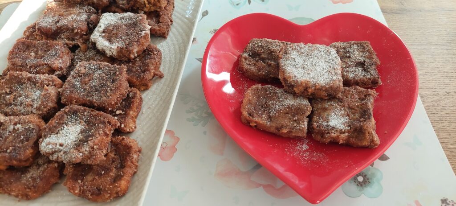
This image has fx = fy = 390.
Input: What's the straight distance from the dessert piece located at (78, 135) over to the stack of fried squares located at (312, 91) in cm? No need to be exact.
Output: ~21 cm
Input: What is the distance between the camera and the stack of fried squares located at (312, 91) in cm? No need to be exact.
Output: About 37 cm from the camera.
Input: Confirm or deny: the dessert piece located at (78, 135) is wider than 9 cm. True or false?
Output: false
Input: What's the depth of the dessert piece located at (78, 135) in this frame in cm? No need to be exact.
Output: Estimated at 34 cm.
